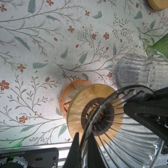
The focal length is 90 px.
| tool-frame up/down offset to the white serial number at (13, 154) (inches) | down 5 |
| the white serial number at (13, 154) lateral side | left |
